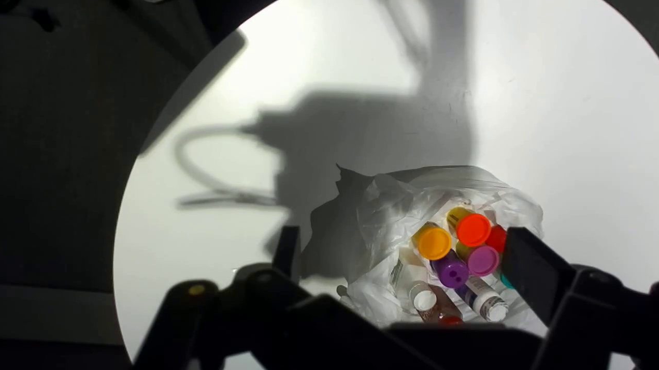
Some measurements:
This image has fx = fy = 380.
- Check whether the distance from the camera to pixel x=130, y=201 exceeds 100 centimetres.
- no
- Can you tell me which is farther away, pixel x=53, y=265 or pixel x=311, y=214?
- Pixel x=53, y=265 is further away.
- Judging by depth only, is pixel x=124, y=324 nearer to the viewer than pixel x=132, y=28?
- yes
